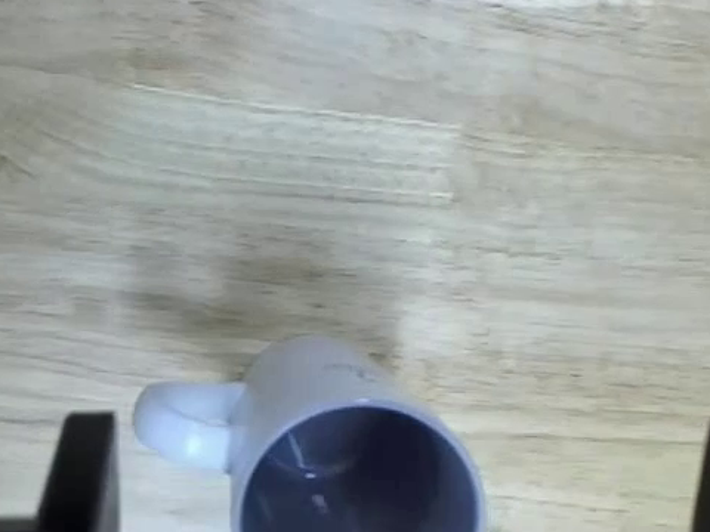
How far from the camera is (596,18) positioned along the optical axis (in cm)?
47.4

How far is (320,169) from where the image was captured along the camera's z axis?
1.524 ft

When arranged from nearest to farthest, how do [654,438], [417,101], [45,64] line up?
[45,64], [417,101], [654,438]

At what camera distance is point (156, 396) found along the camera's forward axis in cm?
37.7

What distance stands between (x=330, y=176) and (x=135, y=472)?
0.513ft

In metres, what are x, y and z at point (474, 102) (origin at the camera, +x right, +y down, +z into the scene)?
(0.048, -0.068, 0.471)

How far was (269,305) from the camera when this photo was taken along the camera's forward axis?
47.0 cm

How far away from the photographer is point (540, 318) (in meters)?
0.492

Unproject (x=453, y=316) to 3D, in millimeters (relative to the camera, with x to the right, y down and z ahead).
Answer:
(42, 23, 485)

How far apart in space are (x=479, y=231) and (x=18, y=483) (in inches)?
9.10

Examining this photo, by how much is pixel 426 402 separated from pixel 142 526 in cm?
13.9

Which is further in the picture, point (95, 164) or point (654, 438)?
point (654, 438)

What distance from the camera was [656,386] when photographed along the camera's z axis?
0.506m

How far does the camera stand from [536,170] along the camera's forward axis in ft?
1.577

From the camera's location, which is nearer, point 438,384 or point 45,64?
point 45,64

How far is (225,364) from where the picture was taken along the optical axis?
47.1 centimetres

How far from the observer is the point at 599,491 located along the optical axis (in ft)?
1.675

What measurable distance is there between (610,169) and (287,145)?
139 millimetres

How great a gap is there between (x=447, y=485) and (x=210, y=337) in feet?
0.427

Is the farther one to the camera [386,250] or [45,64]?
[386,250]

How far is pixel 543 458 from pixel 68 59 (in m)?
0.273

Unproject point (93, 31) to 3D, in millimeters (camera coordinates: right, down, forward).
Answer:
(-107, -96, 440)

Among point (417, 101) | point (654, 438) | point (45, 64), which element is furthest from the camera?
point (654, 438)
